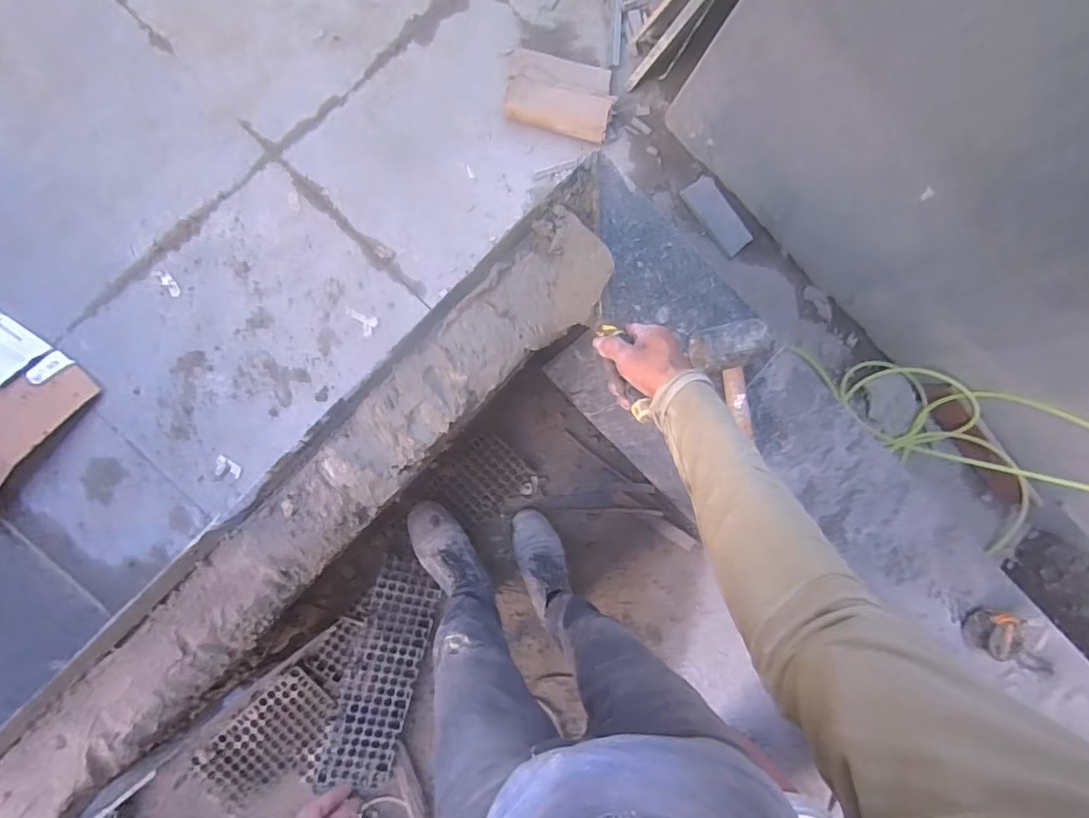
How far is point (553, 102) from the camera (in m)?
1.103
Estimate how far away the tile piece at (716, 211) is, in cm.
117.6
